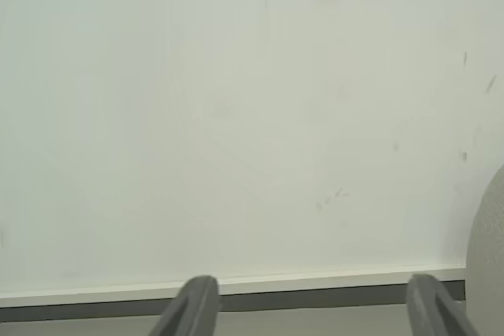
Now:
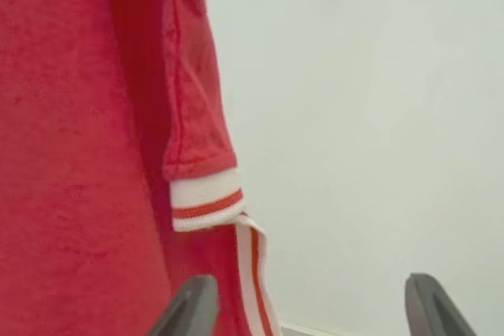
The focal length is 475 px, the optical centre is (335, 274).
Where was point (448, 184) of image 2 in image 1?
[299, 94]
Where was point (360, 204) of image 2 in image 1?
[226, 139]
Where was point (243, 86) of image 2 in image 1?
[70, 55]
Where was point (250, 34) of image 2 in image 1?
out of view
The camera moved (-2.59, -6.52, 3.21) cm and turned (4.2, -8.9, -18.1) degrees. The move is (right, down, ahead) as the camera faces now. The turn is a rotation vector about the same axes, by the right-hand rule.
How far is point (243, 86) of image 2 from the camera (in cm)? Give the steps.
Match in image 1: (70, 55)
Lens distortion: too large to triangulate
Estimated depth ≈ 63.5 cm
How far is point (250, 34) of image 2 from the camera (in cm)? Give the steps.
Match in image 1: out of view, so can't triangulate
Estimated depth ≈ 59.9 cm
